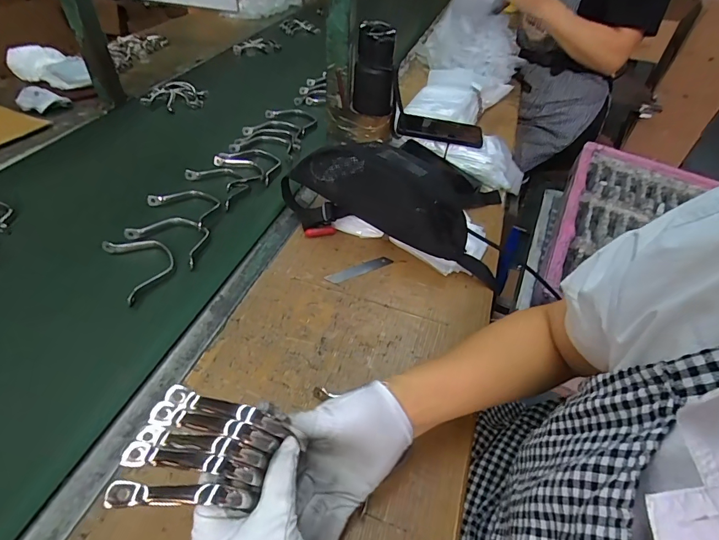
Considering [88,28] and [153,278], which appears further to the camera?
[88,28]

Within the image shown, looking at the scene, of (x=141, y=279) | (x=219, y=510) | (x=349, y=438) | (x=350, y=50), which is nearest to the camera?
(x=219, y=510)

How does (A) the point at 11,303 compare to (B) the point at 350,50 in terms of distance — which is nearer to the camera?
(A) the point at 11,303

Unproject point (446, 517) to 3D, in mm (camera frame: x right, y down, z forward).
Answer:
(80, 228, 371)

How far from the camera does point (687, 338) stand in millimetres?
221

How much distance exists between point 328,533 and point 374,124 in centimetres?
60.3

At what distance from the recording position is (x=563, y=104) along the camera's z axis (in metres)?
1.113

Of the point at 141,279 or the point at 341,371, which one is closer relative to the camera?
the point at 341,371

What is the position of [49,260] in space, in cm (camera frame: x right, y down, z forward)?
(-43.3, -1.3, 56.3)

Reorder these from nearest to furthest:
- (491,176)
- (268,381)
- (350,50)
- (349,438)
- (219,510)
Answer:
(219,510) < (349,438) < (268,381) < (350,50) < (491,176)

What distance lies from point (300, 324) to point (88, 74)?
2.619ft

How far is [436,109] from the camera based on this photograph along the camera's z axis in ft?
2.698

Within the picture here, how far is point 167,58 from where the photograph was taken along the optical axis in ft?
3.719

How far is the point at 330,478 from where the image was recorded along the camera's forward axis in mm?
345

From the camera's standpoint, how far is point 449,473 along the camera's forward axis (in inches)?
15.47

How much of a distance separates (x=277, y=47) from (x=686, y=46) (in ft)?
4.970

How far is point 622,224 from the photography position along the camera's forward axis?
85.1 centimetres

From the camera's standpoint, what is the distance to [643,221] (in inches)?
33.50

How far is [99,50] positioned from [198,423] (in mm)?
890

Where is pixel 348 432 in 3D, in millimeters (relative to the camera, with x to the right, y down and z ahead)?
(-9, 135, 334)

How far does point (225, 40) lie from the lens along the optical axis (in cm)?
131.6

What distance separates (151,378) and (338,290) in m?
0.246

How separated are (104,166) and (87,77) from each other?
318 millimetres
